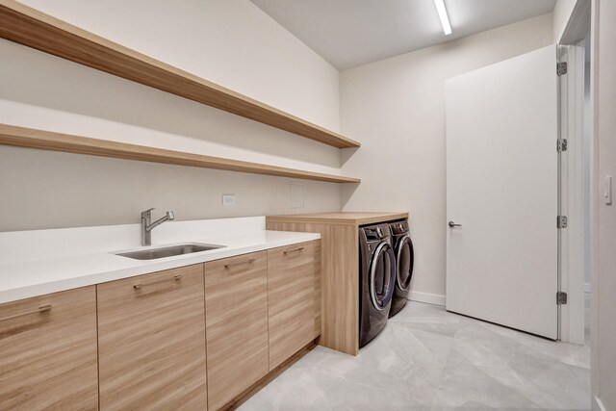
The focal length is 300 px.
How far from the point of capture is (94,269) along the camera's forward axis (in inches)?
43.2

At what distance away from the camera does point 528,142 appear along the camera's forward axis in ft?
7.89

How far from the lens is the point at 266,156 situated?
2.64 metres

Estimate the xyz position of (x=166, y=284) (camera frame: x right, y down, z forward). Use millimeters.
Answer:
(-606, 337, 1264)

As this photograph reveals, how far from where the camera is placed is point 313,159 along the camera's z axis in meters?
3.30

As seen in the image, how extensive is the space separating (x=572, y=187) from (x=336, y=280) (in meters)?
1.93

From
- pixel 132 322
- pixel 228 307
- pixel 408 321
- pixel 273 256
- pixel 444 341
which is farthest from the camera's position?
pixel 408 321

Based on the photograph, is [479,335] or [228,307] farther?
[479,335]

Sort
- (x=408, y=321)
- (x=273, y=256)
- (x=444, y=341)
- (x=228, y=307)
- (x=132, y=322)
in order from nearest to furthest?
1. (x=132, y=322)
2. (x=228, y=307)
3. (x=273, y=256)
4. (x=444, y=341)
5. (x=408, y=321)

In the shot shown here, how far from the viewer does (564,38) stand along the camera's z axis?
2.21 meters

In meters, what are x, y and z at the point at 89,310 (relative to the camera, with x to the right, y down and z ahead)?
(-0.76, 0.37, 1.03)

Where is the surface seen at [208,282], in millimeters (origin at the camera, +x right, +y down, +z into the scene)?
(-483, 374, 1436)

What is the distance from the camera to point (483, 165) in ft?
8.66

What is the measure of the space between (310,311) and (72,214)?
5.09 ft

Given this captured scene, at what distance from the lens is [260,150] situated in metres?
2.58

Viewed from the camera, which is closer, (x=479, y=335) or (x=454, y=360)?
(x=454, y=360)

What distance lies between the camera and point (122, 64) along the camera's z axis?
1.49 meters

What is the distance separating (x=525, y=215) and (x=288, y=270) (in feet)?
6.59

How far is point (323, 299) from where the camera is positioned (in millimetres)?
2258

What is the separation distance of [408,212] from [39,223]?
3.05m

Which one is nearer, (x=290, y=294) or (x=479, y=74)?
(x=290, y=294)

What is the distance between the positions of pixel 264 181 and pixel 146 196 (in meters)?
1.05

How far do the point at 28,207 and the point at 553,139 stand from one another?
334 cm
